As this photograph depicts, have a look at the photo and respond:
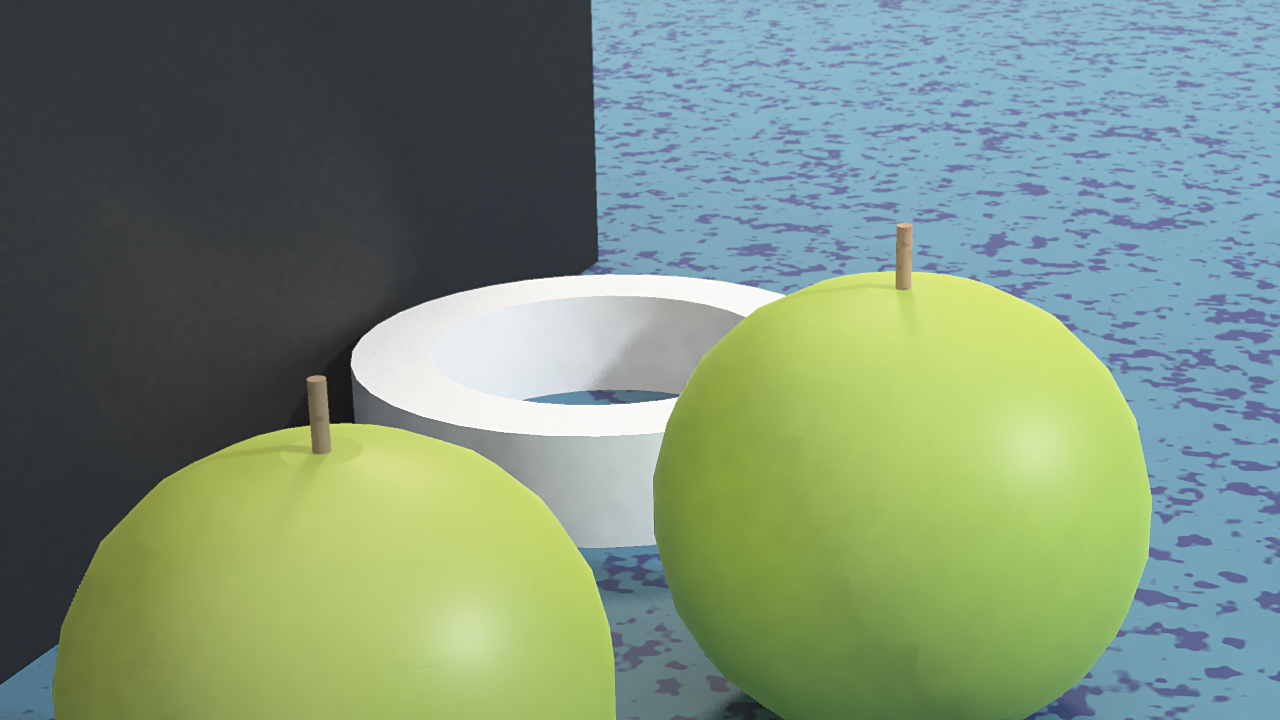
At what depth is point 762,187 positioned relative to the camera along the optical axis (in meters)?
0.684

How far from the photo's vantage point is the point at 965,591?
295 mm

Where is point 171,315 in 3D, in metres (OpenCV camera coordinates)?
(-0.091, -0.009, 0.398)

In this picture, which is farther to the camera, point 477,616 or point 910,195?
point 910,195

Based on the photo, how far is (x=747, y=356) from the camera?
0.316 metres

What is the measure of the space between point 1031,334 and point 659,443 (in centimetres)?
10.9

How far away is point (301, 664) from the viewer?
0.803 feet

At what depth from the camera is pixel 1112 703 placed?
345mm

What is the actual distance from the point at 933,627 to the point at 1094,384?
1.86 inches

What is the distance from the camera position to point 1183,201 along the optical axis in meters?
0.655

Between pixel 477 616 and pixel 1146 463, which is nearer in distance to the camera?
pixel 477 616

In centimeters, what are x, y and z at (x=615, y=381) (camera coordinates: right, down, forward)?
(-0.6, 0.5, 49.7)

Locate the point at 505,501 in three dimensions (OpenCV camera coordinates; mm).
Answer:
(-18, 19, 270)

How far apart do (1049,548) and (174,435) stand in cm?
18.5

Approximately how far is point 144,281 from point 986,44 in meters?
0.605

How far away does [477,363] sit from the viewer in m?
0.480

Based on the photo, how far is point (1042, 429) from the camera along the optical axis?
300 mm

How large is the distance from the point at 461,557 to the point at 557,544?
19 mm

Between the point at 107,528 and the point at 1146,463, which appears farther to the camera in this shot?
the point at 1146,463

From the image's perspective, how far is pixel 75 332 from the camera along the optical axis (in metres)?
0.369

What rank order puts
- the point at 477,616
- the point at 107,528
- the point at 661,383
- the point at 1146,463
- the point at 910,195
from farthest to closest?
the point at 910,195, the point at 661,383, the point at 1146,463, the point at 107,528, the point at 477,616

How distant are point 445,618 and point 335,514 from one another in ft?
0.064

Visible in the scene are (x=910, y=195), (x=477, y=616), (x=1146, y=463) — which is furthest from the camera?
(x=910, y=195)
